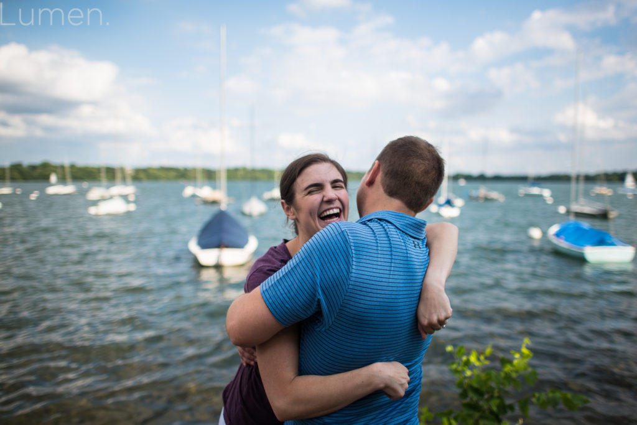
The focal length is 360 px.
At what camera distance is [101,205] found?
4394 cm

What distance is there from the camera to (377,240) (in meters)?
1.37

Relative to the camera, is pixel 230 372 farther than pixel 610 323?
No

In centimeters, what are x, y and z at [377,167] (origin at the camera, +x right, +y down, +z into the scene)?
(28, -21, 168)

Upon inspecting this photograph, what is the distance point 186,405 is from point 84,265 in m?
14.6

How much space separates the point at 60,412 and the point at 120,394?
2.88ft

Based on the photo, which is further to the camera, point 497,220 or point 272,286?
point 497,220

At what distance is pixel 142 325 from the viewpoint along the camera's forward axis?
31.8ft

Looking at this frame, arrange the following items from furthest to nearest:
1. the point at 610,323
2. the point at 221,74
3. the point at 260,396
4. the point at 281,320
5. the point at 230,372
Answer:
the point at 221,74 → the point at 610,323 → the point at 230,372 → the point at 260,396 → the point at 281,320

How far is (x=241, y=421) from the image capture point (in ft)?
6.84

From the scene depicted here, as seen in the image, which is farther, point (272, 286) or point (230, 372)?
point (230, 372)

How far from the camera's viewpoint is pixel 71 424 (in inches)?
220

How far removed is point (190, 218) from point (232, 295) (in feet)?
112

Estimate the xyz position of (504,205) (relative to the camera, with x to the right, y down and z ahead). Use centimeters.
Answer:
(3611, -133, 7006)

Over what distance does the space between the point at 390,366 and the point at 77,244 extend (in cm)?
2721

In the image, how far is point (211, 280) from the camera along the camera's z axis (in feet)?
46.6

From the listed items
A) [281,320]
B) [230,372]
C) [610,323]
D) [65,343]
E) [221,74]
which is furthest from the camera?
[221,74]

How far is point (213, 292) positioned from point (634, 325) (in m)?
12.7

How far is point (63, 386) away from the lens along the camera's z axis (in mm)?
6672

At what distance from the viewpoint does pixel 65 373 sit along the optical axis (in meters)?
7.18

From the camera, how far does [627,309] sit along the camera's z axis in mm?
11344

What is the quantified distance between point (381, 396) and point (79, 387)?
733cm

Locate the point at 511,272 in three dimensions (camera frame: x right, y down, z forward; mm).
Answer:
(8791, 2727, 16453)
